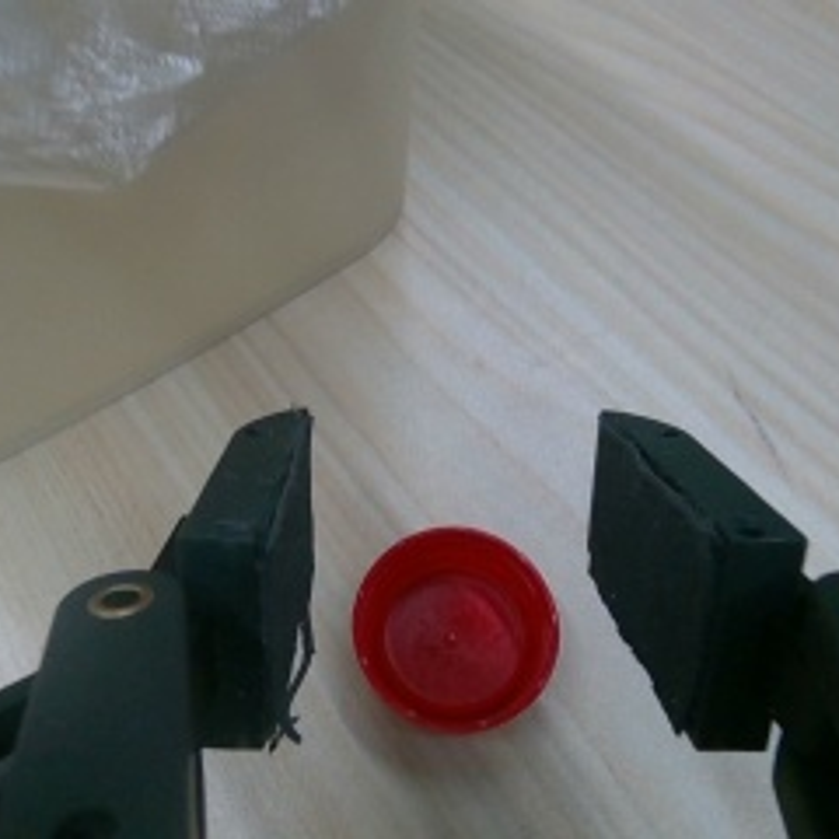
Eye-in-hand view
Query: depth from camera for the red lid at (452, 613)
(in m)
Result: The red lid at (452, 613) sits 0.130 metres from the camera.
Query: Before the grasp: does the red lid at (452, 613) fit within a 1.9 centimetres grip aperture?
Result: no
